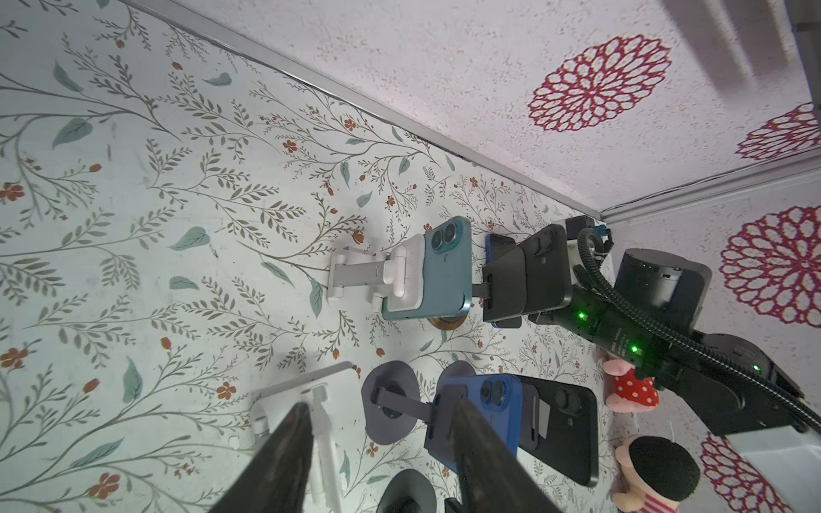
(1) Is the dark phone at pixel column 565, row 449 to the right of the parallel jaws? Reply YES or NO.
Solution: YES
(2) is the teal phone at pixel column 446, row 264 left of the gripper? Reply YES or NO.
Solution: NO
(3) To put the small white stand at pixel column 383, row 275 at the dark phone at pixel column 565, row 449, which way in the frame must it move? Answer with up or down.
Solution: Down
(4) I need the small white stand at pixel column 383, row 275 at the dark phone at pixel column 565, row 449. Do I move it left or right in the picture?
Solution: Right
(5) Image-space vertical direction needed to move the teal phone at pixel column 446, row 264 onto the dark phone at pixel column 565, row 449: up or down?
Solution: Down
(6) Is a 10 centimetres forward movement of the gripper going to overshoot the small white stand at pixel column 383, row 275 with the fingertips? Reply YES or NO.
Solution: NO
